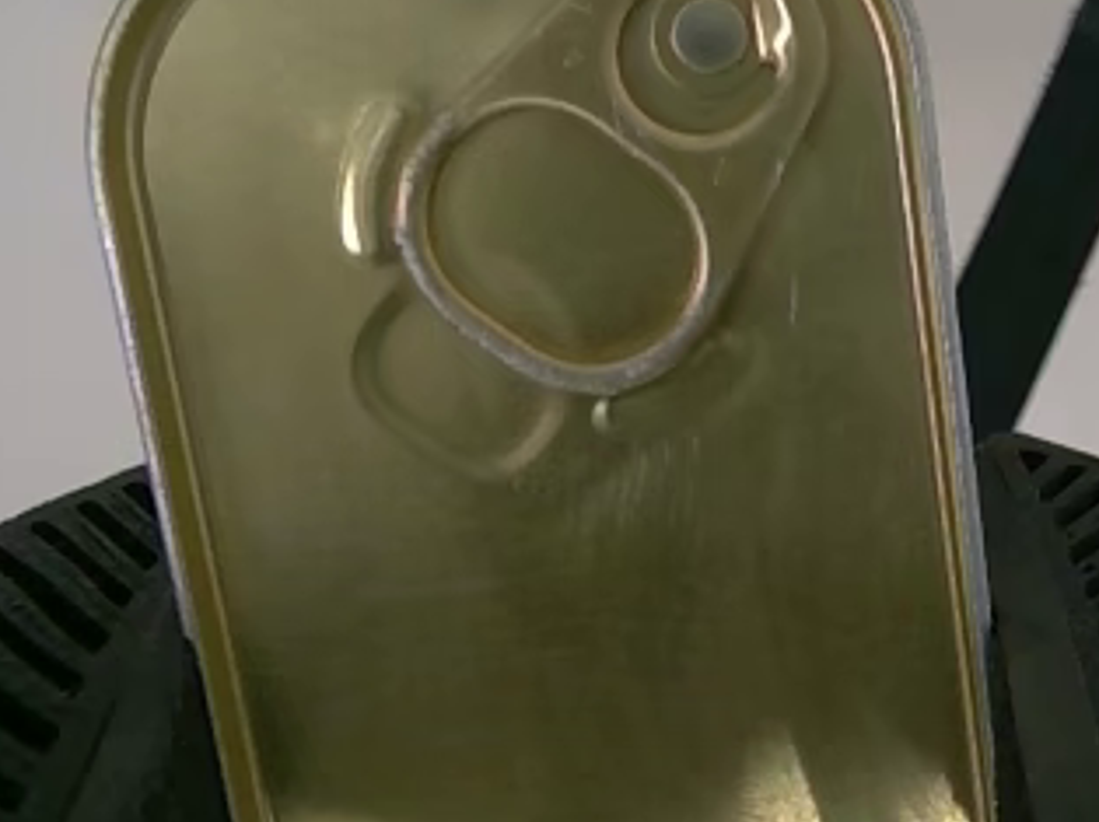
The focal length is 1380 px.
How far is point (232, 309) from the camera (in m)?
0.089
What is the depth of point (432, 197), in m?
0.089
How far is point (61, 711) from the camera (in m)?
0.082
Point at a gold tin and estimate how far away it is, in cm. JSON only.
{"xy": [516, 155], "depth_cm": 8.9}
